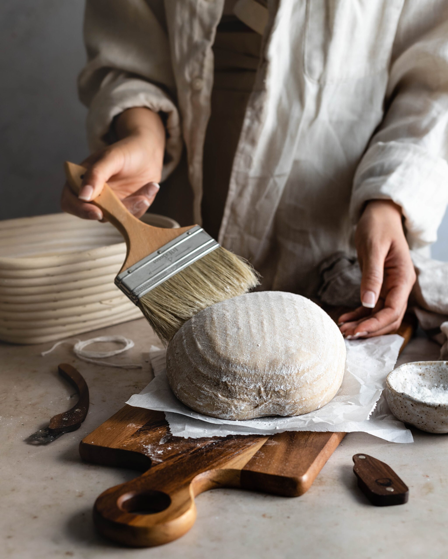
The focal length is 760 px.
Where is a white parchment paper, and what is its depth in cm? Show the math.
Pixel: (330, 417)
Edges: (128, 403), (381, 394)
Span in pixels = √((381 - 128)² + (403 - 394)²) = 253 px
True span ≈ 26.2 cm
Depth = focal length × true span / span in pixels = 760 × 26.2 / 253 = 78.7 cm
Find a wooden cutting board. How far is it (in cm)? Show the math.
Pixel: (194, 469)
Edges: (97, 498), (344, 436)
Span in pixels = √((344 - 97)² + (498 - 436)²) = 255 px
True span ≈ 23.5 cm
Depth = focal length × true span / span in pixels = 760 × 23.5 / 255 = 70.0 cm
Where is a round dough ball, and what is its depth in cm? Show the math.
Pixel: (257, 356)
Edges: (168, 366), (344, 348)
Span in pixels = √((344 - 168)² + (366 - 348)²) = 177 px
True span ≈ 18.0 cm
Depth = focal length × true span / span in pixels = 760 × 18.0 / 177 = 77.3 cm
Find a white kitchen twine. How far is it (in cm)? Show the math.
Pixel: (97, 354)
Edges: (43, 351), (141, 365)
Span in pixels = √((141 - 43)² + (365 - 351)²) = 99 px
True span ≈ 12.5 cm
Depth = focal length × true span / span in pixels = 760 × 12.5 / 99 = 96.0 cm
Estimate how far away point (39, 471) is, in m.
0.725
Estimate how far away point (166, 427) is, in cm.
76.8
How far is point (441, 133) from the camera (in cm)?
103.8
